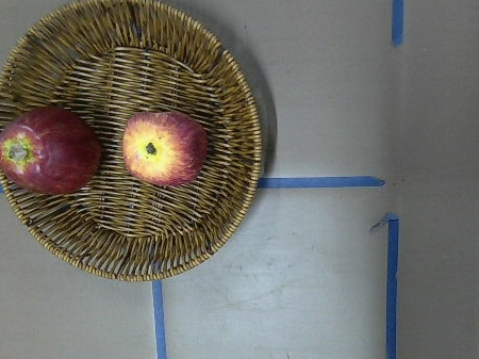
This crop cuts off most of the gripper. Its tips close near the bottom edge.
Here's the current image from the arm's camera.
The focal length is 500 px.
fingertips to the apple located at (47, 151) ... 35 centimetres
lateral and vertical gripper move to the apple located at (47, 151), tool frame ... left: 22 centimetres, up: 5 centimetres
